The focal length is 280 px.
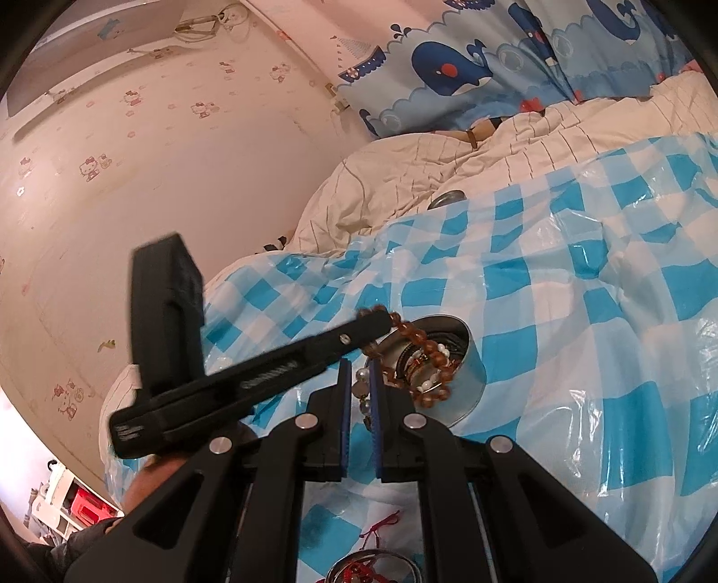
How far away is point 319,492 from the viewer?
21.5 centimetres

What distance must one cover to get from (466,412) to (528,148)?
61.5 centimetres

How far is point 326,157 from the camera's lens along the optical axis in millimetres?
1201

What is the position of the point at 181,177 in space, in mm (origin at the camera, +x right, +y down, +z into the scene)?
(-649, -449, 772)

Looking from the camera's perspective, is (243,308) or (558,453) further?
(243,308)

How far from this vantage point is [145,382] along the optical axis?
0.310 feet

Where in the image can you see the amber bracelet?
(428,352)

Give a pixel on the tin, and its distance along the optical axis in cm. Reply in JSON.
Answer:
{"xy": [469, 390], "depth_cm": 19.6}

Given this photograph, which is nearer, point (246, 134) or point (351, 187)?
point (351, 187)

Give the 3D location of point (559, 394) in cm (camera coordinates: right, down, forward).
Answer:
(12.2, 5.7, 13.0)

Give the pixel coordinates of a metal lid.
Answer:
[446,197]

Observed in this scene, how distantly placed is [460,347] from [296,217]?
3.210 feet

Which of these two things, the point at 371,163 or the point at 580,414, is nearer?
the point at 580,414

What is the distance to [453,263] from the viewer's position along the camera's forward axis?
14.23 inches

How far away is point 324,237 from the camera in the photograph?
76.7 centimetres

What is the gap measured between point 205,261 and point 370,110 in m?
0.812

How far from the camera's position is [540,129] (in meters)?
0.501

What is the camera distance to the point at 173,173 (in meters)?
0.750

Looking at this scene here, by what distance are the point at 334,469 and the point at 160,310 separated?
10.7 cm

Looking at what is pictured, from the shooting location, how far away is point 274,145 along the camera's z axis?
1040mm
